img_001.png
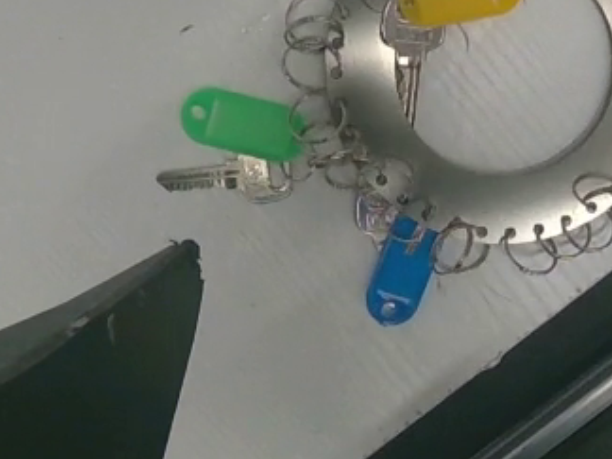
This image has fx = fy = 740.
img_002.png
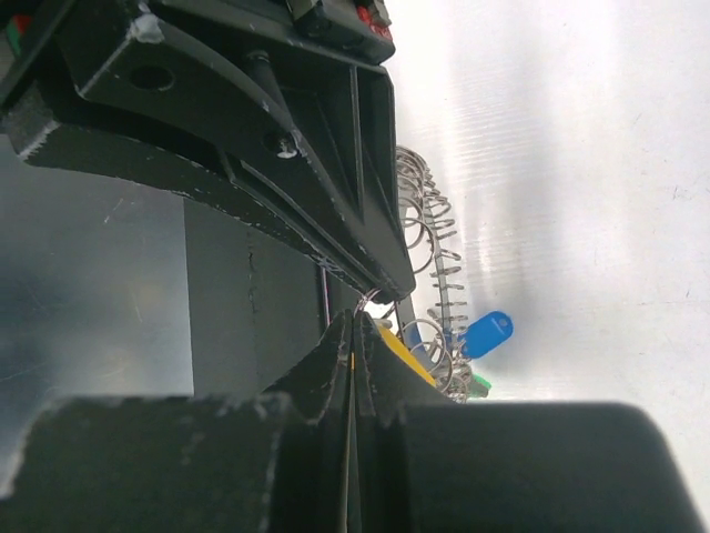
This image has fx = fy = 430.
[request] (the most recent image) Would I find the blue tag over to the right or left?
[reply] right
